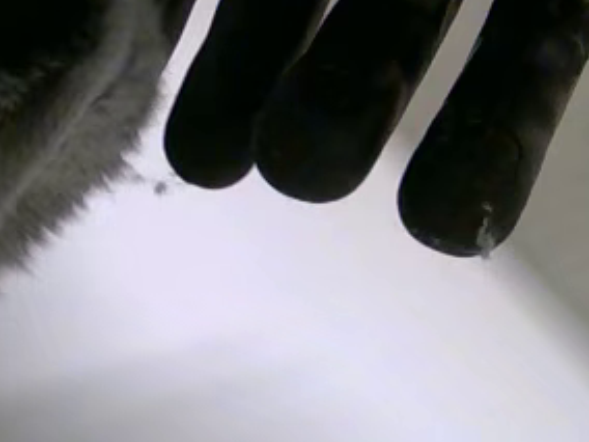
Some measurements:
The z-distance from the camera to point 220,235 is 43.5 cm.
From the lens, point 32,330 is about 29.8 cm away.
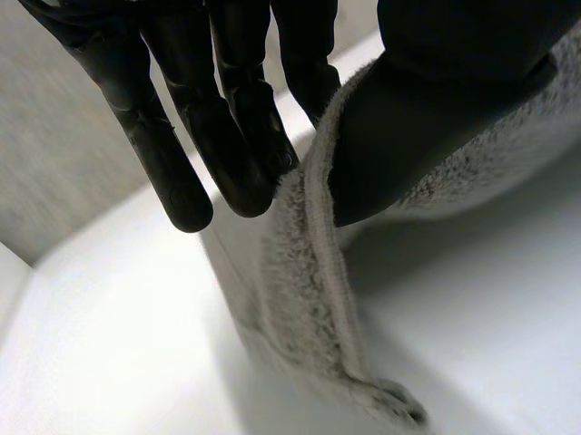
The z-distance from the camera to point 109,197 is 64.5 cm.
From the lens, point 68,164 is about 60.9 cm away.
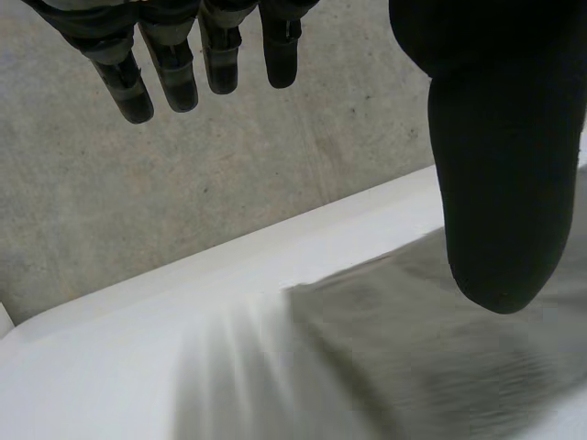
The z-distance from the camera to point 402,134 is 71.6 cm.
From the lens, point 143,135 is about 58.9 cm away.
